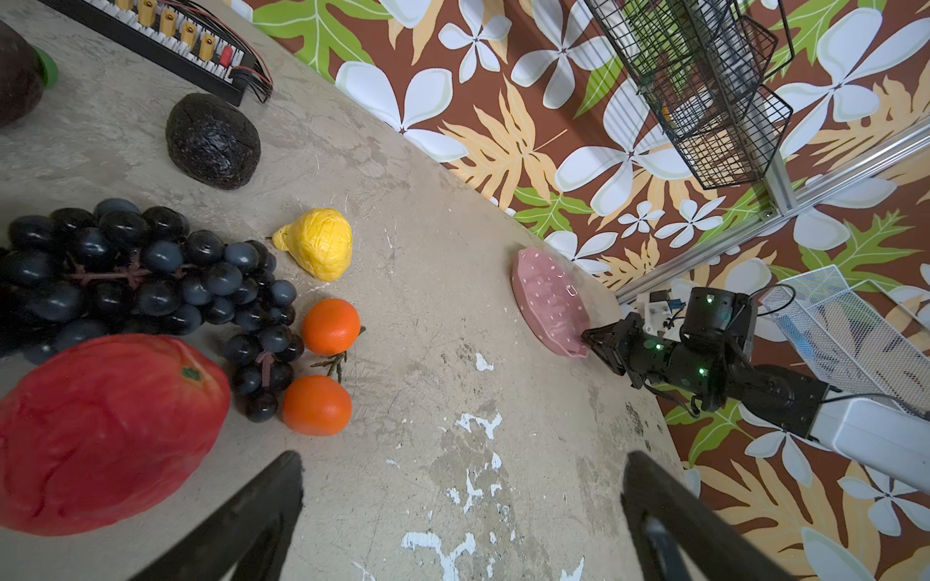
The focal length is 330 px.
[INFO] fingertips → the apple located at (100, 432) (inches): 5
